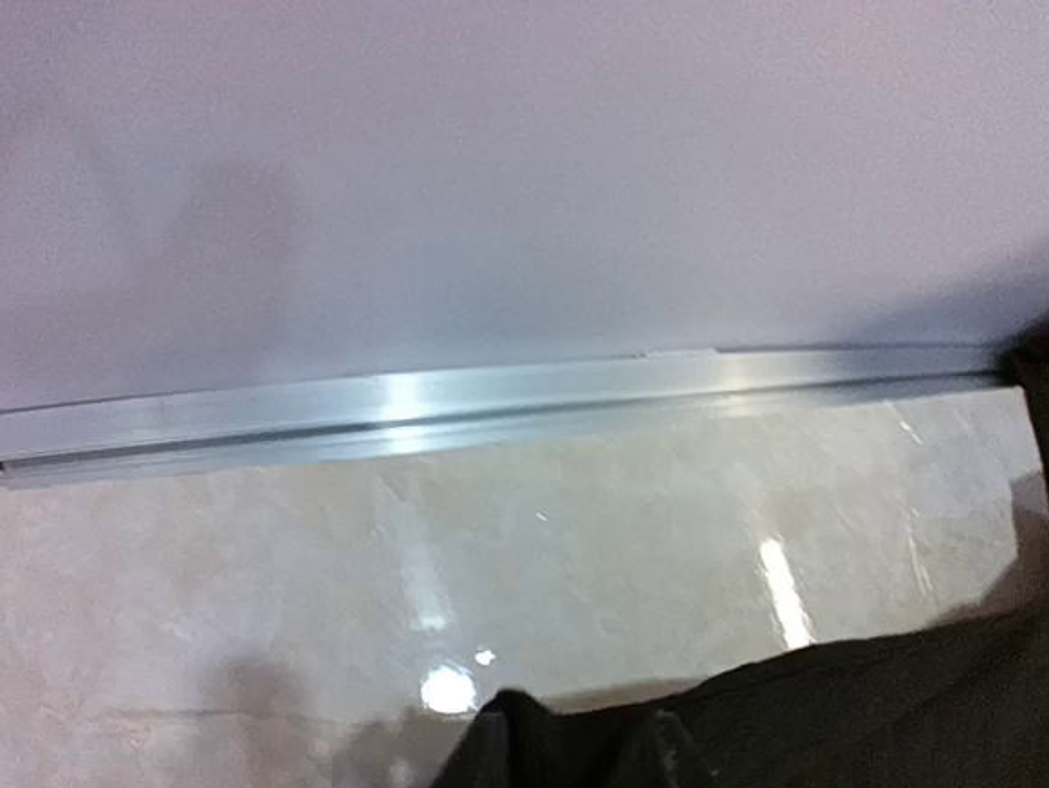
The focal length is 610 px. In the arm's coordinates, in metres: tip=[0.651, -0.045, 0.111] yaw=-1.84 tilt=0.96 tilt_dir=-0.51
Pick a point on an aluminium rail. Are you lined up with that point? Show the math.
Aluminium rail: at (452, 407)
Going straight down, the gripper lands at: (470, 731)
Gap right in the picture ≈ -0.013 m
Gap up in the picture ≈ 0.120 m
Picture right, in the arm's axes = (cos(yaw), sin(yaw)) = (cos(-1.84), sin(-1.84)) = (-0.266, -0.964)
Picture up, in the arm's axes = (-sin(yaw), cos(yaw)) = (0.964, -0.266)
Move = gap right × picture right + gap up × picture up = -0.013 × (-0.266, -0.964) + 0.120 × (0.964, -0.266) = (0.119, -0.019) m
Target = tip + move = (0.651, -0.045) + (0.119, -0.019) = (0.770, -0.064) m
Length of the move = √(0.119² + (-0.019)²) = 0.121 m
Lined up (within 0.02 m)? 0.121 ≥ 0.02, so no
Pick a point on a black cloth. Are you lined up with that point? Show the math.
Black cloth: at (867, 741)
Going straight down, the gripper lands at: (470, 731)
Gap right in the picture ≈ 0.158 m
Gap up in the picture ≈ -0.013 m
Picture right, in the arm's axes = (cos(yaw), sin(yaw)) = (cos(-1.84), sin(-1.84)) = (-0.266, -0.964)
Picture up, in the arm's axes = (-sin(yaw), cos(yaw)) = (0.964, -0.266)
Move = gap right × picture right + gap up × picture up = 0.158 × (-0.266, -0.964) + (-0.013) × (0.964, -0.266) = (-0.055, -0.149) m
Target = tip + move = (0.651, -0.045) + (-0.055, -0.149) = (0.596, -0.194) m
Length of the move = √((-0.055)² + (-0.149)²) = 0.159 m
Lined up (within 0.02 m)? 0.159 ≥ 0.02, so no
